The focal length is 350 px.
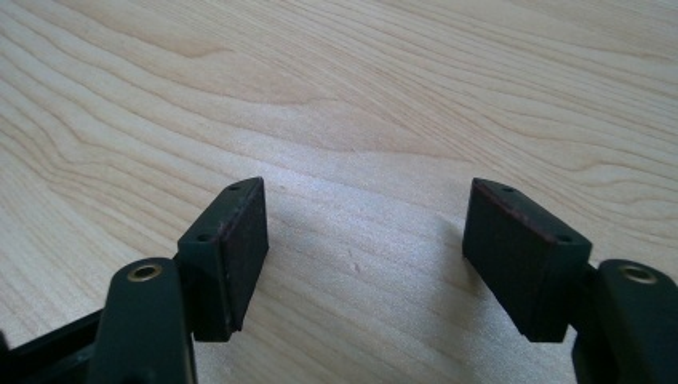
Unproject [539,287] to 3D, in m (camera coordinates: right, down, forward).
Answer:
(0.039, 0.019, 0.067)

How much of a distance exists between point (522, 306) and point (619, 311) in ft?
0.066

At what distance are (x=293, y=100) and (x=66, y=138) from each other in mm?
85

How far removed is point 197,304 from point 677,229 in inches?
5.70

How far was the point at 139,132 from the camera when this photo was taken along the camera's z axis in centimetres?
12.9

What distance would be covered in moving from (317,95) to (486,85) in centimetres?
7.0

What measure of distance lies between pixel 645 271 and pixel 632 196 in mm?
73

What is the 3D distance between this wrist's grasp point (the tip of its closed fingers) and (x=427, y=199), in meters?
0.022

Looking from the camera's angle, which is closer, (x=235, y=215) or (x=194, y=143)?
(x=235, y=215)

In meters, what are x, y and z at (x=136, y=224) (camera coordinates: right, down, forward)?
(-0.064, 0.011, 0.111)

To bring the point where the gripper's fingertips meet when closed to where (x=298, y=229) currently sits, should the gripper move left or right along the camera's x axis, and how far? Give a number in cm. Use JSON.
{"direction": "left", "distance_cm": 2.2}

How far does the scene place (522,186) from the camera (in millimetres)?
119

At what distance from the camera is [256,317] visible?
9.7cm

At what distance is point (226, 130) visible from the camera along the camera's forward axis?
0.424 feet

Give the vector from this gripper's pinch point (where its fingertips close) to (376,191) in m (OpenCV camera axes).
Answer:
(0.004, -0.007, 0.005)

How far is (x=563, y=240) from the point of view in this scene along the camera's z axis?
0.065 m

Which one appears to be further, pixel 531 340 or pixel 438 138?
pixel 438 138

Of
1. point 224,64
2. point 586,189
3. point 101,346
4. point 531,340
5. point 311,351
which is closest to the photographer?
point 101,346

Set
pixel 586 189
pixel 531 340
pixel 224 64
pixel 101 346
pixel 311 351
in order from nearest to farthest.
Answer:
pixel 101 346
pixel 531 340
pixel 311 351
pixel 586 189
pixel 224 64

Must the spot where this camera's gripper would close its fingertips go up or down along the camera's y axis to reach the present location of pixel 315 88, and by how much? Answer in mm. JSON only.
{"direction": "up", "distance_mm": 48}

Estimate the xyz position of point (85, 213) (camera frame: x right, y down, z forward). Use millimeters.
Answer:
(-82, 7, 112)

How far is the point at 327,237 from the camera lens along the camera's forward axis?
0.109 metres

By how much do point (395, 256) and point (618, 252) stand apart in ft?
0.230

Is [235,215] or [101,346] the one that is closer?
[101,346]

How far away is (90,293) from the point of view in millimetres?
100

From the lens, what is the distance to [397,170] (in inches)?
4.79

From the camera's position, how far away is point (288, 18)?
161 millimetres
